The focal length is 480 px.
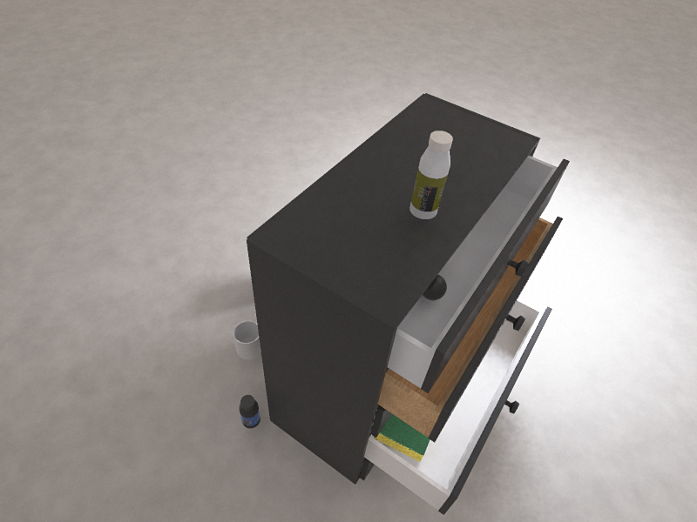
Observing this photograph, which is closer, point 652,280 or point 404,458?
point 404,458

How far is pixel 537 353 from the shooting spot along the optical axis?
129.3cm

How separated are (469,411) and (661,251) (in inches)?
40.18

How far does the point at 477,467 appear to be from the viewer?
1.082 m

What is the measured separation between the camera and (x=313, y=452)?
3.534 feet

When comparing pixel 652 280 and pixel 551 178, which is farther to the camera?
pixel 652 280

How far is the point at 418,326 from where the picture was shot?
0.731 m

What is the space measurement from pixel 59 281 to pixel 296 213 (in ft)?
3.203

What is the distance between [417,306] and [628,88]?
2210 millimetres

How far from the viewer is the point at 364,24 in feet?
8.575

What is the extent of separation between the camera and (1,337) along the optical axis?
1.215 meters

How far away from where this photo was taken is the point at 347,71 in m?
2.253

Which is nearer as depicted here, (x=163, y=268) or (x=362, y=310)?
(x=362, y=310)

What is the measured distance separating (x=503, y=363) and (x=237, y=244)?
841 mm

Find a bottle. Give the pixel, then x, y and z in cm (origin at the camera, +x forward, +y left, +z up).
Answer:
[431, 176], at (66.0, -11.4, 11.7)

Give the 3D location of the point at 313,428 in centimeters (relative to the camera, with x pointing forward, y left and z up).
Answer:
(97.8, 7.2, -34.1)

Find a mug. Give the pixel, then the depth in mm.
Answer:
(246,335), 1253 mm

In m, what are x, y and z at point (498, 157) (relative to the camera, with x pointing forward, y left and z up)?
(0.837, -0.262, 0.180)

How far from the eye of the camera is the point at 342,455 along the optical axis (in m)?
0.973

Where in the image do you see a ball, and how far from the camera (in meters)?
(436, 289), 0.736 meters
